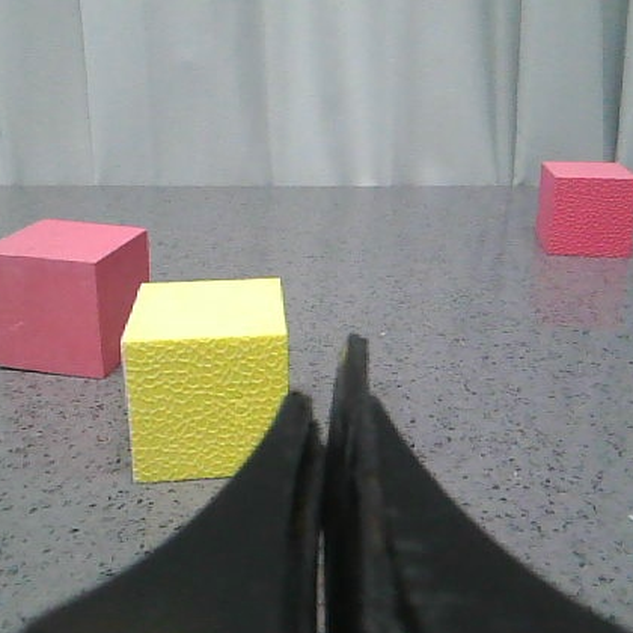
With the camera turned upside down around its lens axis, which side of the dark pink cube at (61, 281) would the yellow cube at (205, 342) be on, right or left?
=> left
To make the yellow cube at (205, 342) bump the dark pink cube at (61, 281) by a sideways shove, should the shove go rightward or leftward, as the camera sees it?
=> leftward
